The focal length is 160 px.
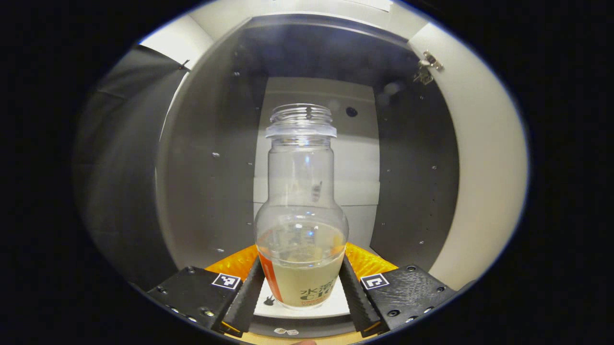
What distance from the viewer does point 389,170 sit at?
32.4cm

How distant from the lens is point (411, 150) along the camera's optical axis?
247mm

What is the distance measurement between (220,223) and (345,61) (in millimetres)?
463

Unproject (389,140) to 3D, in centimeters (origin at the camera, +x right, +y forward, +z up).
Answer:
(20.4, 32.4, 9.6)

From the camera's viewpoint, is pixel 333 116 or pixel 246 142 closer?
pixel 246 142

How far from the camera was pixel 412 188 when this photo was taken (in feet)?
0.792

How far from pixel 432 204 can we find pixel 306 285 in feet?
0.762

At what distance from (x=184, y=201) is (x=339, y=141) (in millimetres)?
351

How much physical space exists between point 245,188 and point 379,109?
1.376 feet

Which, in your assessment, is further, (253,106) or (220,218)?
(253,106)

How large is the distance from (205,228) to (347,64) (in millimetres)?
473

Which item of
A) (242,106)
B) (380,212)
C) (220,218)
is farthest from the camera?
(380,212)

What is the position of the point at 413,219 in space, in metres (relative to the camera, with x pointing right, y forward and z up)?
(0.202, 0.224, -0.095)

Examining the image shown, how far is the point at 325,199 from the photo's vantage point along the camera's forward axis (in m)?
0.088

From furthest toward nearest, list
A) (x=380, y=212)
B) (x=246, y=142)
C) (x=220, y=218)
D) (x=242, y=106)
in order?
(x=380, y=212)
(x=246, y=142)
(x=242, y=106)
(x=220, y=218)

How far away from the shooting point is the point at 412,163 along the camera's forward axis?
244 millimetres

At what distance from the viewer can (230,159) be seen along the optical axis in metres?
0.227

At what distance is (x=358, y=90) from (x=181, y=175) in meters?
0.494

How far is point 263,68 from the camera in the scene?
0.300 meters

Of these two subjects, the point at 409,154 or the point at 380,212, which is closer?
the point at 409,154

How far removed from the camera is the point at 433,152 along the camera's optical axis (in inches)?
7.24

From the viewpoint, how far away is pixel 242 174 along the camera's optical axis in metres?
0.285

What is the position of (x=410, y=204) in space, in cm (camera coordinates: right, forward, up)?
(20.3, 24.2, -6.4)
